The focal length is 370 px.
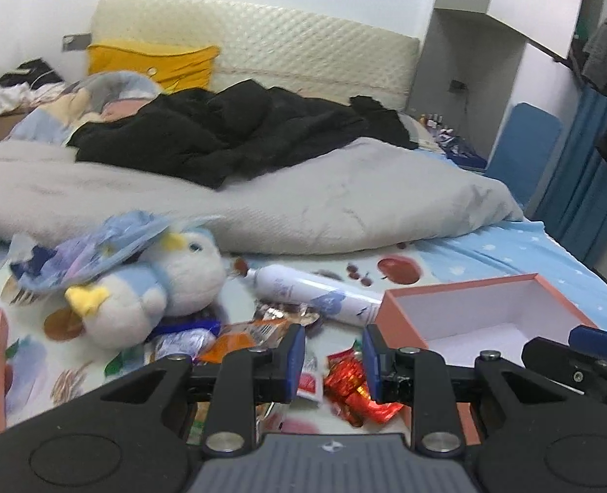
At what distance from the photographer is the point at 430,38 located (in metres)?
1.859

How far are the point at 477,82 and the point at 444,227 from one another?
1.701 metres

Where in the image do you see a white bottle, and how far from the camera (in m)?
(311, 290), 0.542 m

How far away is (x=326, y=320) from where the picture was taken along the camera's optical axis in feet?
1.835

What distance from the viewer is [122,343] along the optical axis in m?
0.404

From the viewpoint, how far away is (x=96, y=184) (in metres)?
0.635

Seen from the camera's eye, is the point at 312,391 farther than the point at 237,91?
No

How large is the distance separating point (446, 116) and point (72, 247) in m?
2.274

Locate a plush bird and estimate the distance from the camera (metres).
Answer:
(149, 283), 0.430 metres

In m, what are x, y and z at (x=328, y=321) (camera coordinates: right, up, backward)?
(0.038, -0.116, -0.558)

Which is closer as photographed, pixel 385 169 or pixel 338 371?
pixel 338 371

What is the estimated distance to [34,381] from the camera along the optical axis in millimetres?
348

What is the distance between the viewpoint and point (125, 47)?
141.6 centimetres

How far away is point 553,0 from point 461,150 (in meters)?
1.152

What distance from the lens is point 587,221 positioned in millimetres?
1942

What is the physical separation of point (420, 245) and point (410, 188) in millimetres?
137

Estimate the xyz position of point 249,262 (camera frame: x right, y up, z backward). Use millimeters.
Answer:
(-96, -28, -652)

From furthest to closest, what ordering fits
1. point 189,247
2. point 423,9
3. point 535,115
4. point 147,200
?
point 423,9 > point 535,115 > point 147,200 > point 189,247

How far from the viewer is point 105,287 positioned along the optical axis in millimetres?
398
